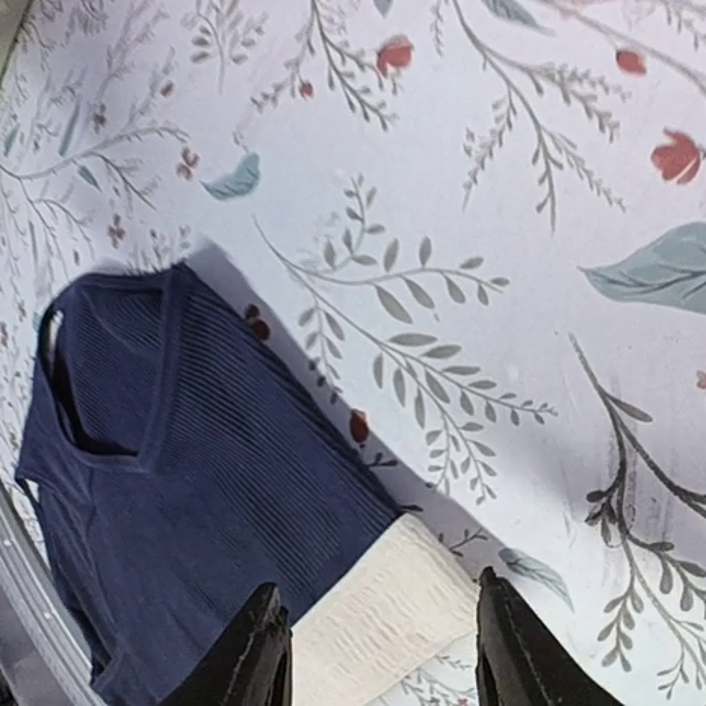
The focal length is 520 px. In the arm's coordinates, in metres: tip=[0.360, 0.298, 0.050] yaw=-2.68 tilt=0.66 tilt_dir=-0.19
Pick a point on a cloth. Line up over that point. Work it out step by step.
Cloth: at (405, 600)
Where the gripper would land: (461, 531)
Offset right in the picture ≈ -0.012 m
Offset up in the picture ≈ -0.020 m
Picture right, in the arm's axes = (cos(yaw), sin(yaw)) = (cos(-2.68), sin(-2.68)) = (-0.895, -0.445)
Picture up, in the arm's axes = (-sin(yaw), cos(yaw)) = (0.445, -0.895)
Move = offset right · picture right + offset up · picture up = -0.012 · (-0.895, -0.445) + (-0.020) · (0.445, -0.895) = (0.002, 0.023) m
New position = tip + move = (0.360, 0.298) + (0.002, 0.023) = (0.362, 0.321) m
Length of the move = √(0.002² + 0.023²) = 0.023 m
Lined up already (within 0.02 m)? 0.023 ≥ 0.02, so no
